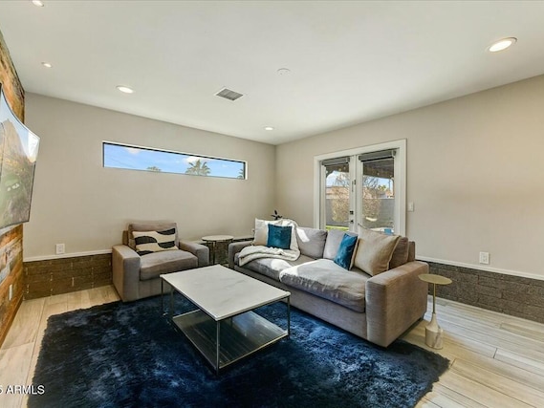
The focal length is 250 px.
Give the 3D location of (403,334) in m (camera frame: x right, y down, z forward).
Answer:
(1.21, 1.20, 2.21)

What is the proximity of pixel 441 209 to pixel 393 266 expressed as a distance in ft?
3.96

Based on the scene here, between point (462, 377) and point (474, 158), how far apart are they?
231 cm

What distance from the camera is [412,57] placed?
7.04 feet

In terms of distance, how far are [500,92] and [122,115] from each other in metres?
4.78

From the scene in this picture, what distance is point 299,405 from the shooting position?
144 centimetres

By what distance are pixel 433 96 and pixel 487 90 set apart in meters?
0.52

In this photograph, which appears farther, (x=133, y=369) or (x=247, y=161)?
(x=247, y=161)

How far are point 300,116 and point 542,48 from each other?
247cm

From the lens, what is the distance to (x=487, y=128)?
2.70 m

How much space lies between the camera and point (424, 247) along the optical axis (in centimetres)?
319

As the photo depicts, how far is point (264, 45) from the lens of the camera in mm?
2028

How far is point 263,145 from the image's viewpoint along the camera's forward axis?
5300mm

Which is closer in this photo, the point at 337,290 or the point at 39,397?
the point at 39,397

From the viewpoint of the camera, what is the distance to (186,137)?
4258 millimetres

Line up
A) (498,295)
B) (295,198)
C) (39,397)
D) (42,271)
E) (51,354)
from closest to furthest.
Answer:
(39,397), (51,354), (498,295), (42,271), (295,198)

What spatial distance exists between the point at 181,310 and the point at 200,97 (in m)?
2.49

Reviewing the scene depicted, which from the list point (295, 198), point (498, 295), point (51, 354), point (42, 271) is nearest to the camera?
point (51, 354)

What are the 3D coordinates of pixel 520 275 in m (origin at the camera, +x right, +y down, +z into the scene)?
(2.59, 0.75, 2.48)

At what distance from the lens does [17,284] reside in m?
2.73

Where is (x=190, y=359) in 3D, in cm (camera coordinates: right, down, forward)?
(-61, 118, 189)

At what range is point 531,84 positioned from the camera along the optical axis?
2433mm

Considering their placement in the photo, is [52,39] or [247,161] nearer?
[52,39]
